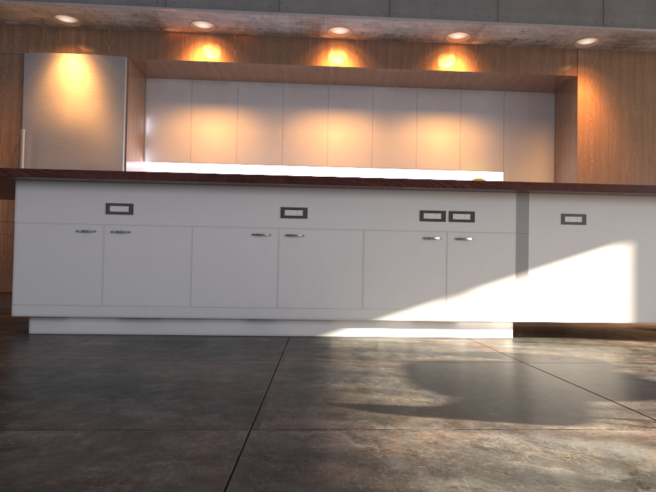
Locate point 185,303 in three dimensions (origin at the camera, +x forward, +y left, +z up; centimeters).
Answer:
(340, 100, -27)

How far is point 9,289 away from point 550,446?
550 cm

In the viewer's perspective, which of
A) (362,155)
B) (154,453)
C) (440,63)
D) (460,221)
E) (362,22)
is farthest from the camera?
(362,155)

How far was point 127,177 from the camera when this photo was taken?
3277mm

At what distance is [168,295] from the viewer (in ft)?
11.1

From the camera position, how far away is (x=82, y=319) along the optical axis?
341 centimetres

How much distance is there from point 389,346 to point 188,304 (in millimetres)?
1247

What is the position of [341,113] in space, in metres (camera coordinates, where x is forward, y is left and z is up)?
(6.16, 0.11, 1.58)

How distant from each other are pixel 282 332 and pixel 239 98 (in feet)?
11.4

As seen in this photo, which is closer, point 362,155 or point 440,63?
point 440,63

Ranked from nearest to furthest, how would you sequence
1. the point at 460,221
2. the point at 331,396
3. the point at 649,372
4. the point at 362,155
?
the point at 331,396 → the point at 649,372 → the point at 460,221 → the point at 362,155

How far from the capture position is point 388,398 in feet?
5.85

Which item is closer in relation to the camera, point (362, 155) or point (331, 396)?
point (331, 396)

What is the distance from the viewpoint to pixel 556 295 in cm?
354

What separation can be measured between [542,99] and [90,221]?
4.94 meters

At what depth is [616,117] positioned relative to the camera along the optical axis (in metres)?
5.78

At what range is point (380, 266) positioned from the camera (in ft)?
11.4

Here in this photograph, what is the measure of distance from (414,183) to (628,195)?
139cm

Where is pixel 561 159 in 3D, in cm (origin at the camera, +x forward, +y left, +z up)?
(611, -225, 106)

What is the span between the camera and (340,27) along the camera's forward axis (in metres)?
5.37

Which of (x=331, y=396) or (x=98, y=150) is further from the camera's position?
(x=98, y=150)

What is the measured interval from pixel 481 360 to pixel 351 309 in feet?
3.42

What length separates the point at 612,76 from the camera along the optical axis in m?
5.78
